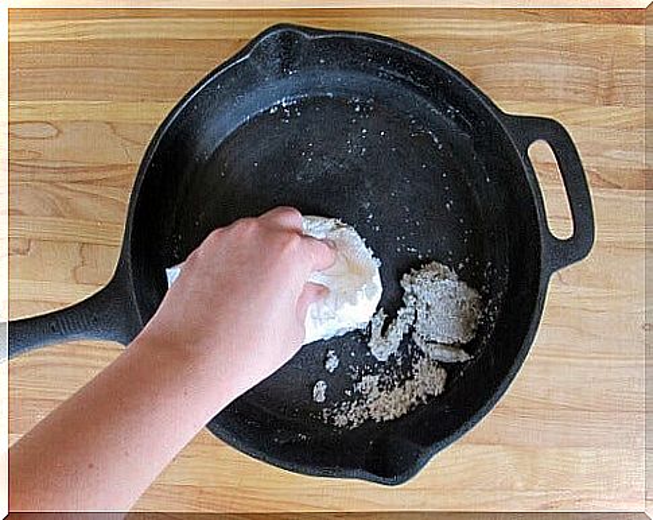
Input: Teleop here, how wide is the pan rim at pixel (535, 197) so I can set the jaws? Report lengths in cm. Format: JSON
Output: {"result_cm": 27.5}
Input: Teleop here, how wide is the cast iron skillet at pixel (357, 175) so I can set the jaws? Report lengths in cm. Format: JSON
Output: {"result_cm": 29.3}
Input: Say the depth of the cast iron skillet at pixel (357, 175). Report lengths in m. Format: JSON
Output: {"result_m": 0.899}
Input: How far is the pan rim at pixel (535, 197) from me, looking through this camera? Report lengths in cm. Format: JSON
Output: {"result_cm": 83.7}
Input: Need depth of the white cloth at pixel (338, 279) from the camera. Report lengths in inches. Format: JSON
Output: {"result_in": 33.9}
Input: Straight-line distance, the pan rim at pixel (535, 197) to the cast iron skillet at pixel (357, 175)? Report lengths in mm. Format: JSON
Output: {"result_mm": 126}
